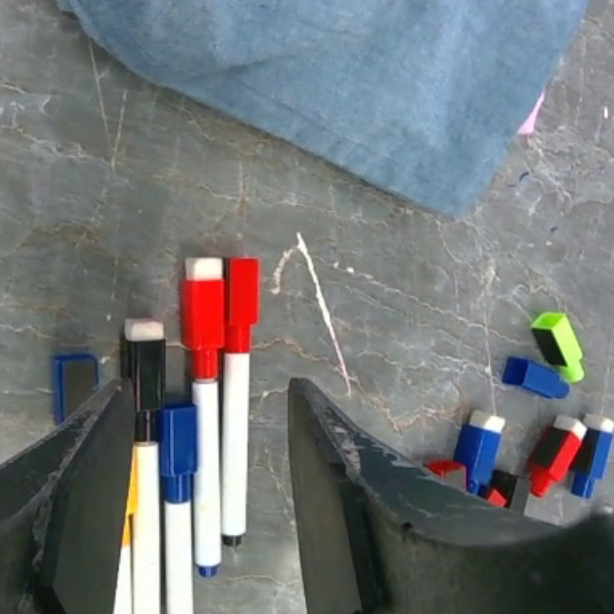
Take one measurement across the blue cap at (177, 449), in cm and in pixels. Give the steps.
Real size ≈ 3.4 cm
Edge pixels: (177, 405), (177, 502)
Size in the image = 502 − 405 = 97 px
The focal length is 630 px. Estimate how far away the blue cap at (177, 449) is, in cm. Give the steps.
Depth = focal length × real size ÷ size in the image = 630 × 3.4 ÷ 97 = 22.1 cm
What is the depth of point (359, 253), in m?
0.251
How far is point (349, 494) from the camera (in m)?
0.082
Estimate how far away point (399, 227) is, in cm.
25.8
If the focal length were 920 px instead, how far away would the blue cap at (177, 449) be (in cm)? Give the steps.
Depth = focal length × real size ÷ size in the image = 920 × 3.4 ÷ 97 = 32.2 cm
